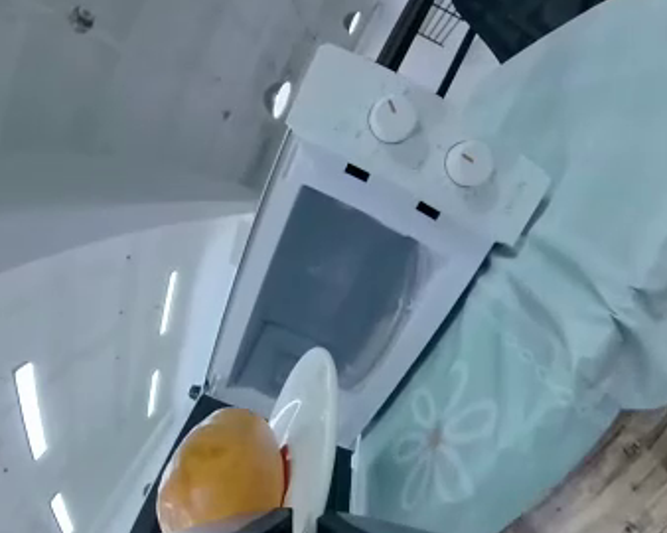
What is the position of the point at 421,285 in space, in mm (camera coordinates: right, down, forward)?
(103, 19, 351)

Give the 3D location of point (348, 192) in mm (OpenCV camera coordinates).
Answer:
(15, -77, 321)

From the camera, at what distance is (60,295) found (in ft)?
8.661

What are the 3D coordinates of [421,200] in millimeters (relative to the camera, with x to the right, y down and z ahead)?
(90, -71, 317)

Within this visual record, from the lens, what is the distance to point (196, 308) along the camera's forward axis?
17.128 ft

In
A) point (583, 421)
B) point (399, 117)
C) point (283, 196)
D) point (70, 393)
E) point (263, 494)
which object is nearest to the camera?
point (263, 494)

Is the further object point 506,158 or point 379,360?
point 379,360

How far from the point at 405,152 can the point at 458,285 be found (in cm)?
16.2

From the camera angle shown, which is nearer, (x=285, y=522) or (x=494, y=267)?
(x=285, y=522)

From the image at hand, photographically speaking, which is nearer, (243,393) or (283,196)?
(283,196)

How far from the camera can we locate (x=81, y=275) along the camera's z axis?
2952 millimetres

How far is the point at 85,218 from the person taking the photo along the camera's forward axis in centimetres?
143.9

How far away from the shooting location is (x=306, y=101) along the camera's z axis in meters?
0.267

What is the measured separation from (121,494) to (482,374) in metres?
5.901

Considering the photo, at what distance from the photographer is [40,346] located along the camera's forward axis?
236.0 cm

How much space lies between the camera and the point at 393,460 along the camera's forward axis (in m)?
0.299

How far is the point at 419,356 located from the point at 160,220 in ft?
8.275

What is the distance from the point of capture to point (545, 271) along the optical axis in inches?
9.60

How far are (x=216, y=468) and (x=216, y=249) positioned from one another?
18.420 ft

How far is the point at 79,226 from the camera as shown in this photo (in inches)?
55.19

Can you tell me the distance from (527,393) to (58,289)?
3986mm

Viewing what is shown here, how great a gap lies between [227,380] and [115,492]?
5697mm

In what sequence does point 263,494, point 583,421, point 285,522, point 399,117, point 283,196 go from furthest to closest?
point 283,196
point 399,117
point 583,421
point 263,494
point 285,522
